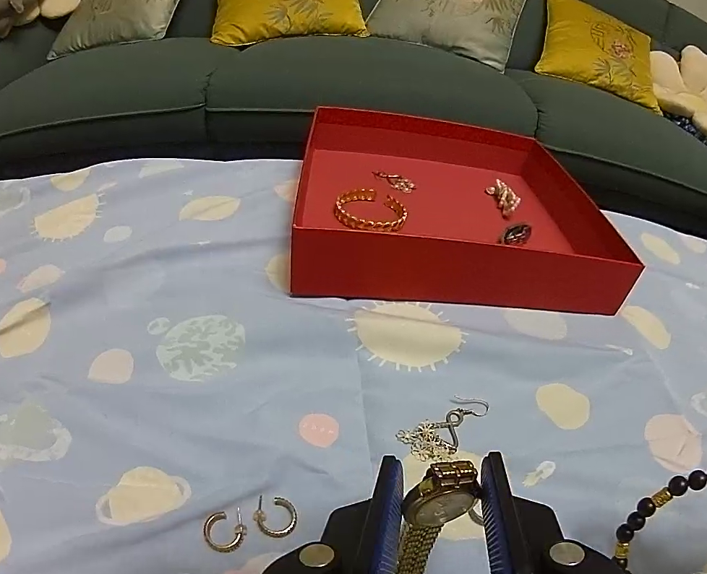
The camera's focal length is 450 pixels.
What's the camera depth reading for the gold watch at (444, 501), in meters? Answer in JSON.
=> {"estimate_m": 0.111}
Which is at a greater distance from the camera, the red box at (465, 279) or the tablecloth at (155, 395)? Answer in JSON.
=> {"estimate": "red box"}
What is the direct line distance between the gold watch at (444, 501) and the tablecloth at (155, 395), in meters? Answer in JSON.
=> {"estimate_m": 0.163}
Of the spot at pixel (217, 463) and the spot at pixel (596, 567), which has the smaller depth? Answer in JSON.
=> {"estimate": "spot at pixel (596, 567)"}
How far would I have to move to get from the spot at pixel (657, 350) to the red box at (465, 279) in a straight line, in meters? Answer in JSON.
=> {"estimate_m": 0.158}
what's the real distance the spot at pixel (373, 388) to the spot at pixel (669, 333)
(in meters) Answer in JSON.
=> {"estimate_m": 0.244}
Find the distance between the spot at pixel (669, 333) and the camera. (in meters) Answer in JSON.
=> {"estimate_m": 0.288}
